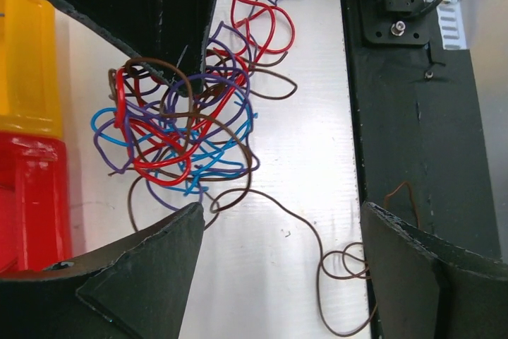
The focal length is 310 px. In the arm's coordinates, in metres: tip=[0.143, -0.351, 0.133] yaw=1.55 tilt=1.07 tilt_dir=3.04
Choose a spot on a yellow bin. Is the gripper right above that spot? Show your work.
Yellow bin: at (22, 102)
Where the gripper would land: (267, 220)
Offset right in the picture ≈ -0.173 m
Offset up in the picture ≈ 0.076 m
Picture right, in the arm's axes = (cos(yaw), sin(yaw)) = (cos(1.55), sin(1.55)) = (0.021, 1.000)
Picture up, in the arm's axes = (-sin(yaw), cos(yaw)) = (-1.000, 0.021)
Move = offset right × picture right + offset up × picture up = -0.173 × (0.021, 1.000) + 0.076 × (-1.000, 0.021) = (-0.080, -0.171) m
Target = tip + move = (0.143, -0.351) + (-0.080, -0.171) = (0.063, -0.522) m
Distance to move = √((-0.080)² + (-0.171)²) = 0.189 m
Lined up (within 0.02 m)? 0.189 ≥ 0.02, so no
